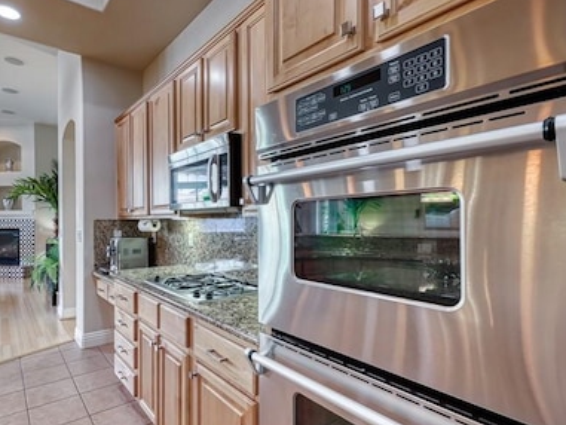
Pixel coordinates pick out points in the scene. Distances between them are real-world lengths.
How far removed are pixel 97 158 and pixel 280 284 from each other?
10.1ft

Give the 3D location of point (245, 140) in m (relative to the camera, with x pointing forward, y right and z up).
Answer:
(1.79, -0.20, 0.36)

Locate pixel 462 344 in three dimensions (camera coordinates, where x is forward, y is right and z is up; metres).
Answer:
(0.71, 0.33, -0.25)

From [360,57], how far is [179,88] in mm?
1670

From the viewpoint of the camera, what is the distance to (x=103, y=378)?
8.88 feet

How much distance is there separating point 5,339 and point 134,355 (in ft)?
8.19

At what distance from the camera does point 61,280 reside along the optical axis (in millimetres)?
4065

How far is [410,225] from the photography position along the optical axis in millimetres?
843

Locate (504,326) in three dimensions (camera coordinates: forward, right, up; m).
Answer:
(0.66, 0.37, -0.20)

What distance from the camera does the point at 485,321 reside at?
0.68m

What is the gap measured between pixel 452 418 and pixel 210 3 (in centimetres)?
295

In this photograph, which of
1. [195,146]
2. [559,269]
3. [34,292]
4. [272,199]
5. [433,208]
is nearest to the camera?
[559,269]

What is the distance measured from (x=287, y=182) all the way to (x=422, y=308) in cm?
49

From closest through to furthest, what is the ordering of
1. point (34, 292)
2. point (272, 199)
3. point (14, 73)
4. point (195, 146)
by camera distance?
point (272, 199)
point (195, 146)
point (14, 73)
point (34, 292)

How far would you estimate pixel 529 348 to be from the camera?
2.10 ft

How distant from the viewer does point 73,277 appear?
4033 millimetres

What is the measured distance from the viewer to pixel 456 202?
2.45ft

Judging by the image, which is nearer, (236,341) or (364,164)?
(364,164)

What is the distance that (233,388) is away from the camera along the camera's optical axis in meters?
1.29

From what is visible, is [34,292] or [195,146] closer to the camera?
[195,146]

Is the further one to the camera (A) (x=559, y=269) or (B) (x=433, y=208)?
(B) (x=433, y=208)

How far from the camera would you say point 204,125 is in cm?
206

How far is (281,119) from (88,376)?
2802 mm
